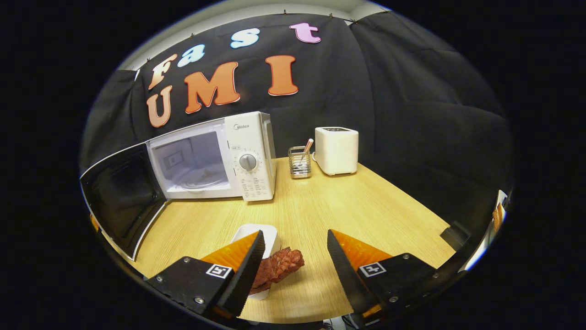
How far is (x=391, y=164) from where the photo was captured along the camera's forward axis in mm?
703

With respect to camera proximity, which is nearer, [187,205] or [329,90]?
[187,205]

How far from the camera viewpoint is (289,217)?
31.0 cm

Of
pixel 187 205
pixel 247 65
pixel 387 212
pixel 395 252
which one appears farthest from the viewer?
pixel 247 65

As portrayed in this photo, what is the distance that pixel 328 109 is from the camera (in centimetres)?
70.6

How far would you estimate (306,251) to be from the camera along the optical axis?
213 millimetres

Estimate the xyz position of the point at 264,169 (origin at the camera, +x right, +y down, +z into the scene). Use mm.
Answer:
(-69, 3, 331)

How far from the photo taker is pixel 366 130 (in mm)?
761

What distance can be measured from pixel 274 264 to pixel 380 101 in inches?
36.45

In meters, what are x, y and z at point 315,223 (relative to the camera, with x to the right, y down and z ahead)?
(0.043, 0.130, 0.281)

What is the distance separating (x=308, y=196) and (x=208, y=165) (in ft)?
1.50

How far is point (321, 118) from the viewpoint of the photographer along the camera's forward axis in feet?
2.37

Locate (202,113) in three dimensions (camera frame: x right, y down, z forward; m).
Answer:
(-0.505, -0.341, 0.630)

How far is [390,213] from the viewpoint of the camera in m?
0.27

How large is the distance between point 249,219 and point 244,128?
0.765 ft

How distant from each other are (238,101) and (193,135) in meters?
0.45

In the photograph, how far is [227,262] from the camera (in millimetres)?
76

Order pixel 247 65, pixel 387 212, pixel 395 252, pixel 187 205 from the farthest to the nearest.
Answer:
pixel 247 65
pixel 187 205
pixel 387 212
pixel 395 252

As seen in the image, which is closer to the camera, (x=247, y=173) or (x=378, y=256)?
(x=378, y=256)

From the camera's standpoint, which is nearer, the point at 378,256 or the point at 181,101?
the point at 378,256

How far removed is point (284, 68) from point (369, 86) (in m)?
0.51

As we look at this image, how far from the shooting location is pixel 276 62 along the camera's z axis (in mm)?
572

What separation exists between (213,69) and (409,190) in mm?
1339
